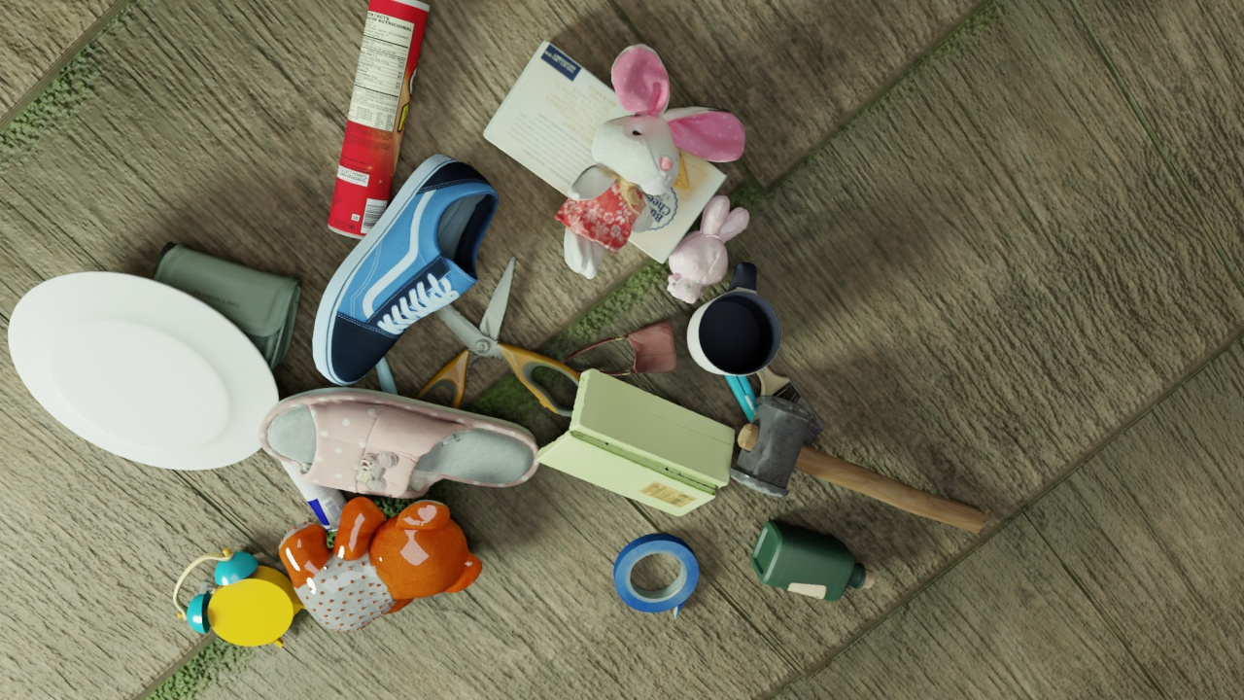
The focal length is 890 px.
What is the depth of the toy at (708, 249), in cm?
87.9
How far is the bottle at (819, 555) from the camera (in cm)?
98.7
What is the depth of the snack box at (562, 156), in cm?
83.8
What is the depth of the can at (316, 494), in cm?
91.6
